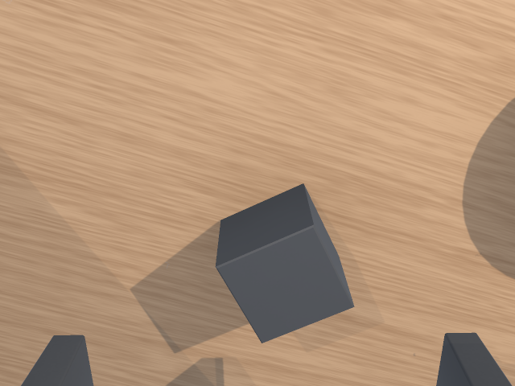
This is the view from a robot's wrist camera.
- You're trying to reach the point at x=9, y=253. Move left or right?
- From what I can see, left.
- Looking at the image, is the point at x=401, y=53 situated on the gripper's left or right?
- Right.
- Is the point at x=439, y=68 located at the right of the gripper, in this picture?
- Yes.
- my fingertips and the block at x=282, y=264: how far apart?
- 3.7 centimeters, roughly.
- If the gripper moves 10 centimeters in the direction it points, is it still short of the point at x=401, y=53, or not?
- No.
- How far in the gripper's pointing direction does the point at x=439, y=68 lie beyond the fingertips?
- Approximately 7.3 centimeters.
